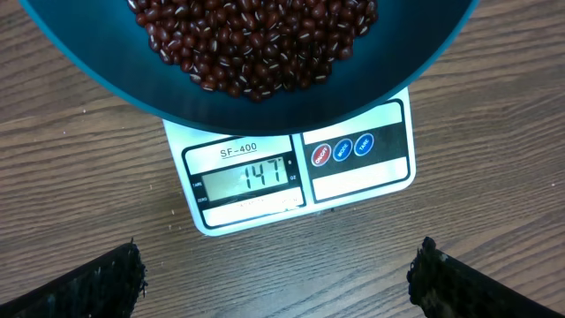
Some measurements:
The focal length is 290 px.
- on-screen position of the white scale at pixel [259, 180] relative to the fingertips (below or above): Above
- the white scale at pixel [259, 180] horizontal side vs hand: Left
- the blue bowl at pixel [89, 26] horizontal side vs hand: Left
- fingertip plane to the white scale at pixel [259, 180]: 4 inches
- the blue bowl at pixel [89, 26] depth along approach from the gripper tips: 2 inches
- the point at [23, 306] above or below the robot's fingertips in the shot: Below
